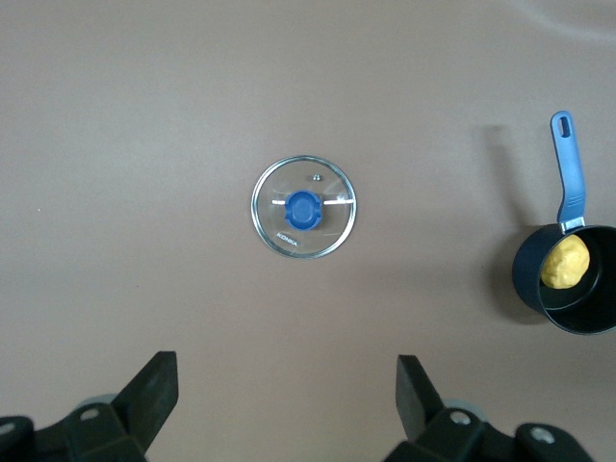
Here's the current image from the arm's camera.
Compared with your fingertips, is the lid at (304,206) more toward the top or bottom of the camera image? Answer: Top.
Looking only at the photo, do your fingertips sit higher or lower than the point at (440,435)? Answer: Higher.
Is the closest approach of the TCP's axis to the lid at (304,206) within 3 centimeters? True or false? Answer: False.
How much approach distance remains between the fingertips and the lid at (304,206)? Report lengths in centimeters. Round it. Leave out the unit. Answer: 41
